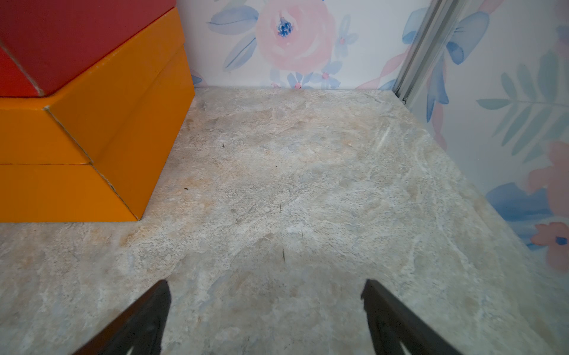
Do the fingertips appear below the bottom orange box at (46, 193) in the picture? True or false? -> True.
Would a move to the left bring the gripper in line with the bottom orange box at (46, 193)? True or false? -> True
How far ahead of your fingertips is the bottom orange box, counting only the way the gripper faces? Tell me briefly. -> Estimated 7.4 cm.
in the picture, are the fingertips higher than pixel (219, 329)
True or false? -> True.
